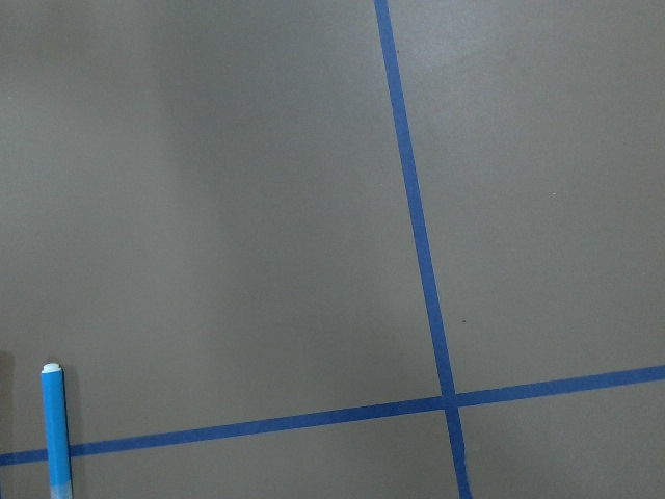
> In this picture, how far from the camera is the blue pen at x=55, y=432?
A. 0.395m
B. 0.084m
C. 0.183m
A. 0.395m
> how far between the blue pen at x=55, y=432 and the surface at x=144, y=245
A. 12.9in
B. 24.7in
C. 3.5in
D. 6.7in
D. 6.7in
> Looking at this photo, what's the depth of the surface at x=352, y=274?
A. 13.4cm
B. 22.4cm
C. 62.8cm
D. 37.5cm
D. 37.5cm
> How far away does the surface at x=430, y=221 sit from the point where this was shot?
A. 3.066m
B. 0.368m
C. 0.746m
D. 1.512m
B. 0.368m
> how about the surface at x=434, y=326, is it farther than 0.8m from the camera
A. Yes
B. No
B. No
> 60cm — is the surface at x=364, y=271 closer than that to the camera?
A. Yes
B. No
A. Yes
